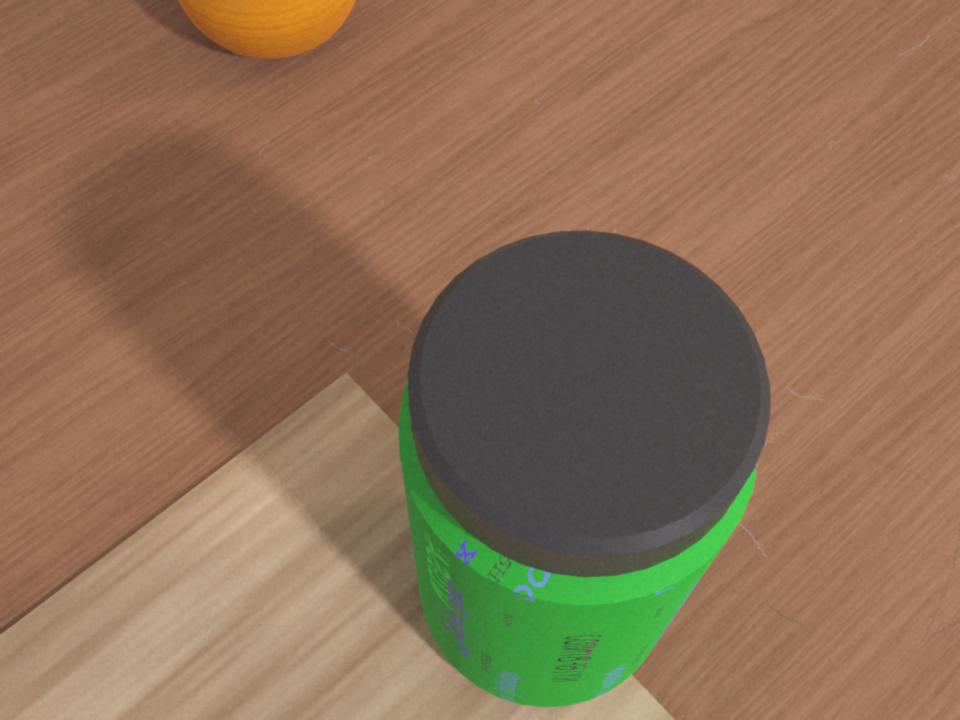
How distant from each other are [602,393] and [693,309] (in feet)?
0.072

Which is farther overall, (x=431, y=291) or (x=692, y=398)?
(x=431, y=291)

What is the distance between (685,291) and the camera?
174mm

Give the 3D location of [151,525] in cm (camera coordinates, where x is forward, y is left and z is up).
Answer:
(27.8, 8.6, -4.3)

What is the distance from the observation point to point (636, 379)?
167mm

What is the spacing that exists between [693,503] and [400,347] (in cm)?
15.9

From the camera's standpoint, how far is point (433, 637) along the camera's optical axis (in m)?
0.258

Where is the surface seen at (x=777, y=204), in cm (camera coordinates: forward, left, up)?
(33.0, -9.2, 4.8)

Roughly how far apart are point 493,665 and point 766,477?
10.3 cm

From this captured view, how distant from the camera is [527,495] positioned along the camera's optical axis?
0.158 metres

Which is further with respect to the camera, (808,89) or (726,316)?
(808,89)

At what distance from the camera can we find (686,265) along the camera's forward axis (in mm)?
177

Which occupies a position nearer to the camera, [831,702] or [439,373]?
[439,373]

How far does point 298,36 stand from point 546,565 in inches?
8.75

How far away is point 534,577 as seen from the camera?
0.170 m

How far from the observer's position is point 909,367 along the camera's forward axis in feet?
0.998

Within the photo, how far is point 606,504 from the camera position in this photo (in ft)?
0.516
